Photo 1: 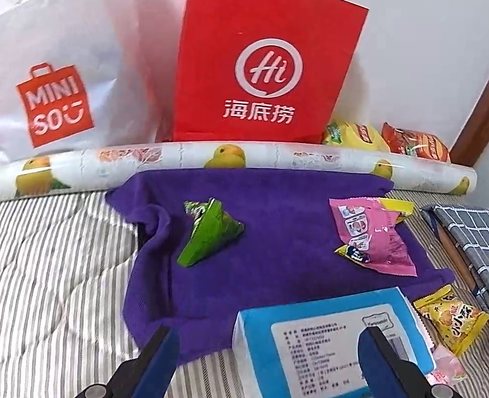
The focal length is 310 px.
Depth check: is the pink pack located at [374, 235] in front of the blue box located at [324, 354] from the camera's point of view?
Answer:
no
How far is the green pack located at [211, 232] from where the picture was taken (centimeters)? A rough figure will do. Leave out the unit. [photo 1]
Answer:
28
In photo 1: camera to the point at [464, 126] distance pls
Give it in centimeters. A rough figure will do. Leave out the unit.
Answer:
62
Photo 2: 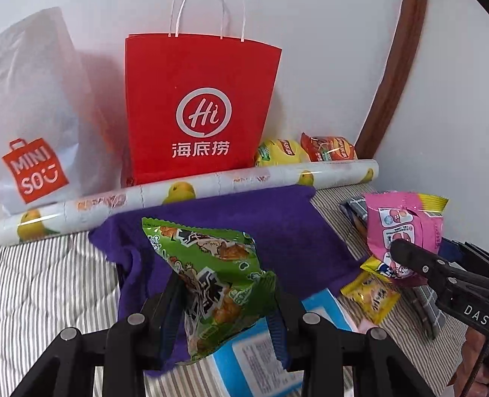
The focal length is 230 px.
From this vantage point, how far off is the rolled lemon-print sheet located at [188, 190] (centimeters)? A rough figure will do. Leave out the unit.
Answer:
34
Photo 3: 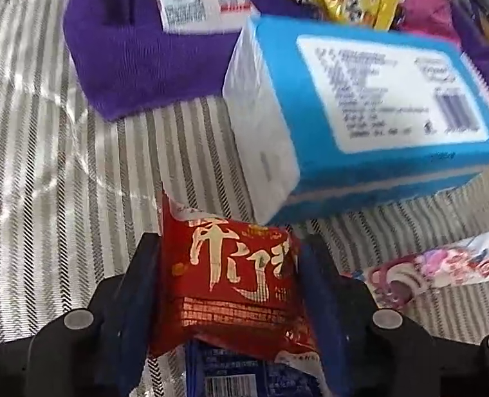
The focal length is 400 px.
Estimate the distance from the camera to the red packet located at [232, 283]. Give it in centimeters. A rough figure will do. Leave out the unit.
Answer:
11
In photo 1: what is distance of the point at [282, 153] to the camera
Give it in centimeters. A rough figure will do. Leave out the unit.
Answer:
40
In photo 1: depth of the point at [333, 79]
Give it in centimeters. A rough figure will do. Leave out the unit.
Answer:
39
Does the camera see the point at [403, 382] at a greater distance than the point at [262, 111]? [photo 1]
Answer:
no
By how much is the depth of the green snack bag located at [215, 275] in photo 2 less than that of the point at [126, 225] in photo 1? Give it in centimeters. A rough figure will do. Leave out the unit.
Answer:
25
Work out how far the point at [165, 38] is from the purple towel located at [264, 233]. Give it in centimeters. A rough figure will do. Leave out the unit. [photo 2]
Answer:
32
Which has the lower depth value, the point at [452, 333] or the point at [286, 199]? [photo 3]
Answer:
point at [286, 199]
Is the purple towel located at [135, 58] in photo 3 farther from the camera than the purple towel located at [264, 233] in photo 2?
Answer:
no
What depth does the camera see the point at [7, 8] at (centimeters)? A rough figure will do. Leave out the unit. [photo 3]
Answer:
20
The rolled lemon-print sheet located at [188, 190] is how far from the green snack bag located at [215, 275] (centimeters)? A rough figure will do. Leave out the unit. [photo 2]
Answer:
27
